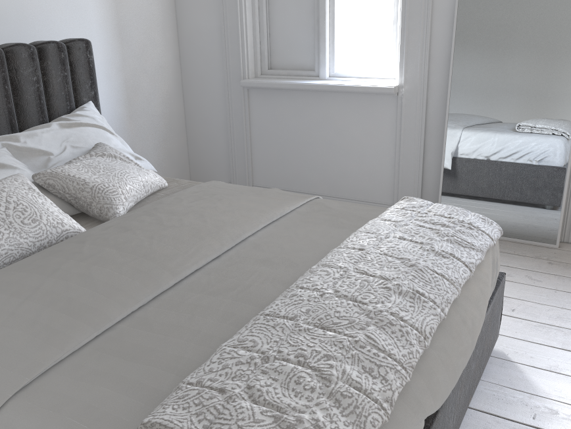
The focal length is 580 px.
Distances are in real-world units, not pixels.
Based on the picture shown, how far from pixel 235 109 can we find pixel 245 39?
0.48 m

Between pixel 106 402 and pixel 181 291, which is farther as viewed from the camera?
pixel 181 291

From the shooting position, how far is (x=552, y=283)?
9.20 ft

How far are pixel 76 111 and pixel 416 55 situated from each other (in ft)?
6.20

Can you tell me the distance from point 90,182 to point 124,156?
0.37m

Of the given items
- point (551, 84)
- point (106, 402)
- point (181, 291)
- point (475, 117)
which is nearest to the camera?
point (106, 402)

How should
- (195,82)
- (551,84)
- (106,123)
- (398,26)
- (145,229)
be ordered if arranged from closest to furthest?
(145,229) < (106,123) < (551,84) < (398,26) < (195,82)

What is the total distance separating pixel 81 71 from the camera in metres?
2.85

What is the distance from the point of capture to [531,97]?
121 inches

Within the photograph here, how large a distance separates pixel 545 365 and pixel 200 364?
58.2 inches

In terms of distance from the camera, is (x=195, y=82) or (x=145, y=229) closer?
(x=145, y=229)

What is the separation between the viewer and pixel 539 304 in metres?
2.61

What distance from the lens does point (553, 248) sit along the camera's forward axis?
320 centimetres

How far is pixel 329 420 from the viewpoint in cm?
106

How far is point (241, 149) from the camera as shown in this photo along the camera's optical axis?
4.18 m

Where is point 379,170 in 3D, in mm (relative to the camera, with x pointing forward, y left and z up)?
(3717, -599, 280)

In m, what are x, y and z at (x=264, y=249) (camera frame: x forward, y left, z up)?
(1.86, 0.07, -0.11)

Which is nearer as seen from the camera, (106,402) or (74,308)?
(106,402)

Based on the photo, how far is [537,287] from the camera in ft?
9.06

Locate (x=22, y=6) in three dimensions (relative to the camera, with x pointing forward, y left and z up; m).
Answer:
(3.09, 1.39, 1.10)

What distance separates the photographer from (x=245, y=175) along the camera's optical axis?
4.23 meters

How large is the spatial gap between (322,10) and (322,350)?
2883 mm

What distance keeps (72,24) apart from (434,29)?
81.5 inches
